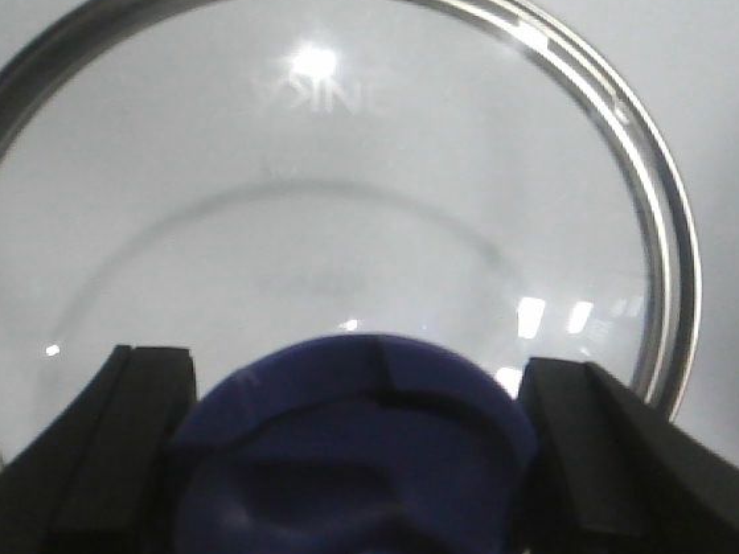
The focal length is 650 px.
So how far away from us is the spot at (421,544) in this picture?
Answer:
3.5 inches
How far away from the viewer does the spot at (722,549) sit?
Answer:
2.8 inches
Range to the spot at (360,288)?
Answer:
8.2 inches
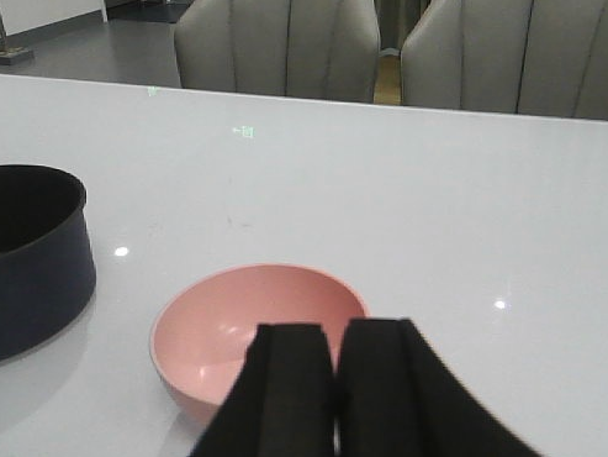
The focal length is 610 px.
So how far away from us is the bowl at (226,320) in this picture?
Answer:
16.6 inches
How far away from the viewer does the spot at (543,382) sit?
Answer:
15.9 inches
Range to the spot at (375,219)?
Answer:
23.6 inches
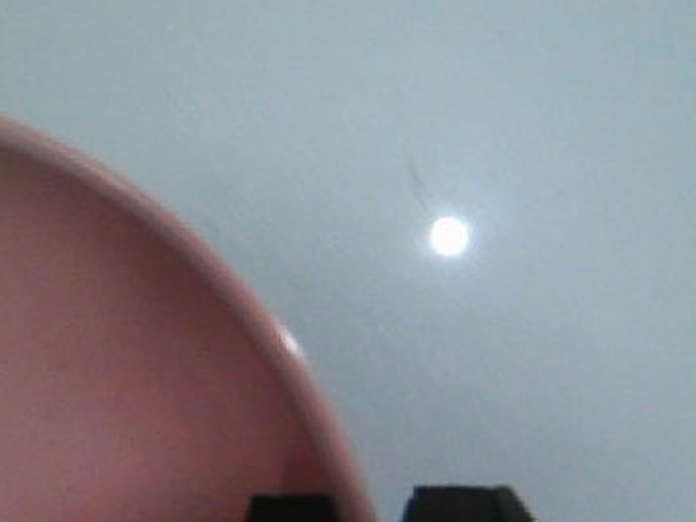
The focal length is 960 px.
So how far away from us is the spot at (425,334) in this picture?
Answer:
12.5 inches
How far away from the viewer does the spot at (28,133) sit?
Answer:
14.5 inches
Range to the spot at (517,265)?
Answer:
12.8 inches
